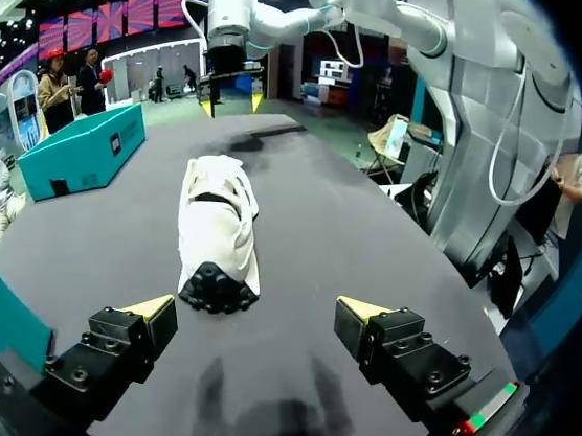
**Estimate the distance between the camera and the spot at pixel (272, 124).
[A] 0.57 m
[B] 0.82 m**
[B] 0.82 m

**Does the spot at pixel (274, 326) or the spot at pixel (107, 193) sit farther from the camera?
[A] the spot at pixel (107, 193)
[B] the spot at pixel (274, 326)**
[A] the spot at pixel (107, 193)

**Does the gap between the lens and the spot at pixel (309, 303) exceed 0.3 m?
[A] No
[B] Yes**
[A] No

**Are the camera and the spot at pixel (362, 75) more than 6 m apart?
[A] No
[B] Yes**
[A] No

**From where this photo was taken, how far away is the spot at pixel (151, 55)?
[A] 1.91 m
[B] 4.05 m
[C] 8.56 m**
[B] 4.05 m

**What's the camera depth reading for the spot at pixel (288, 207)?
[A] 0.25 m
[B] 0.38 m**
[B] 0.38 m

